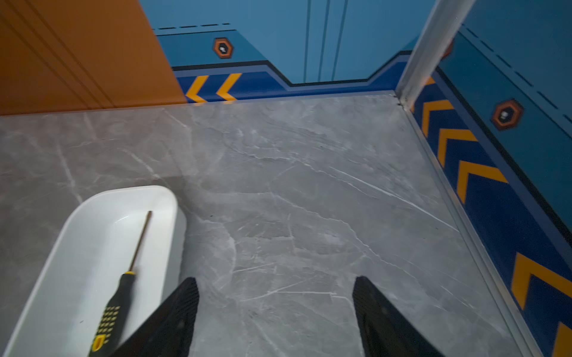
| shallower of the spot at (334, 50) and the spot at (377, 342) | the spot at (377, 342) |
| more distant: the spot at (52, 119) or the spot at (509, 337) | the spot at (52, 119) |
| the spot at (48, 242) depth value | 0.353m |
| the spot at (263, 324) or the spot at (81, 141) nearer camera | the spot at (263, 324) |
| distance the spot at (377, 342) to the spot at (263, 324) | 0.246m |
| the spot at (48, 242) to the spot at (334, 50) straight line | 0.664m |
